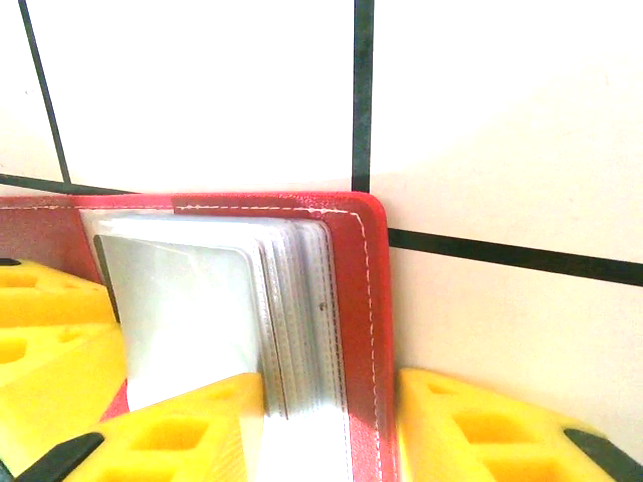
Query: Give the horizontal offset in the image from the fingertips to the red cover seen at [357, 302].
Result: Right 0.005 meters.
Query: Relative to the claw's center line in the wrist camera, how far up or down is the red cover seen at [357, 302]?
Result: Up 0.026 meters.
